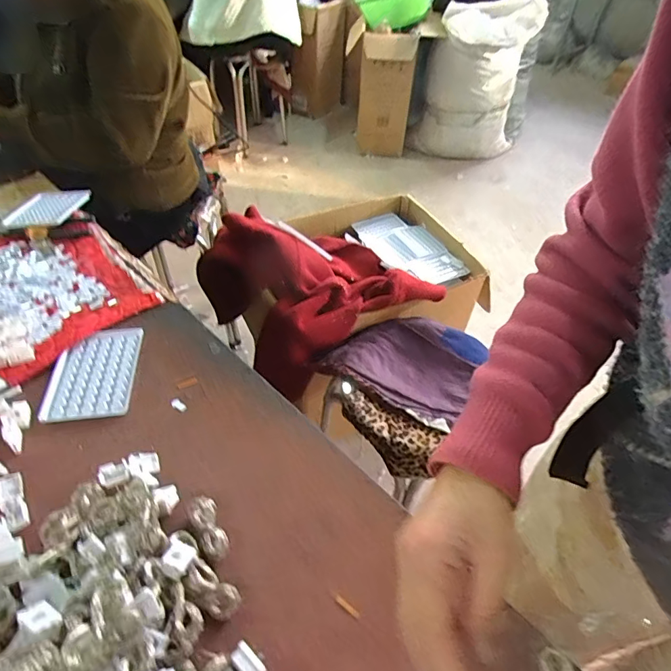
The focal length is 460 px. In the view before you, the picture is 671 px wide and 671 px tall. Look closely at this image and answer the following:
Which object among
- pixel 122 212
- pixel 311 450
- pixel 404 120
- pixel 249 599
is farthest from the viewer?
pixel 404 120

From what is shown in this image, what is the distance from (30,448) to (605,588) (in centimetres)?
57.3

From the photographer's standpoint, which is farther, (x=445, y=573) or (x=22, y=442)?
(x=22, y=442)

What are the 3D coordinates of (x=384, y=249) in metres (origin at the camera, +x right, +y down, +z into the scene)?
(0.121, -0.211, 1.134)

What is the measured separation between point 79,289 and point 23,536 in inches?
13.66

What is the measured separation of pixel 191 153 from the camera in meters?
1.190

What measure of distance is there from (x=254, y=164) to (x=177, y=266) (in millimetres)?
1015

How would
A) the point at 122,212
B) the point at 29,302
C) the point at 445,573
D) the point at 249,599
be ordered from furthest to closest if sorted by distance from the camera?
the point at 122,212 > the point at 29,302 > the point at 249,599 > the point at 445,573

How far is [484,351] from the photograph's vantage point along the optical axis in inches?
36.12

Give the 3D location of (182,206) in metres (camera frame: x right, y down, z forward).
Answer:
(-0.394, -0.333, 1.188)

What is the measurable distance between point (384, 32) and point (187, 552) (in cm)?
245.5

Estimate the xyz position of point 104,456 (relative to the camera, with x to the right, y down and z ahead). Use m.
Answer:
(-0.246, 0.129, 0.490)

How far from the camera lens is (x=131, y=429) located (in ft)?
1.658

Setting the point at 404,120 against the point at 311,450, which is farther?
the point at 404,120

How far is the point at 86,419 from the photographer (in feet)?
1.686

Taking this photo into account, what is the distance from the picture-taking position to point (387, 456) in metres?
0.795

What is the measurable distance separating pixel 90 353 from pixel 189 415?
0.543 ft

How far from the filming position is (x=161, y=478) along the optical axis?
46.9 centimetres

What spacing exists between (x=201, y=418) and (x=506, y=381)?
1.140ft

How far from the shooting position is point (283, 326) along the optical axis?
926 millimetres

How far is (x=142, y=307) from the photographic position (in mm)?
637

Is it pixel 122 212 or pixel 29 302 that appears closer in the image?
pixel 29 302

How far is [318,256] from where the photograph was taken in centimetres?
103.2
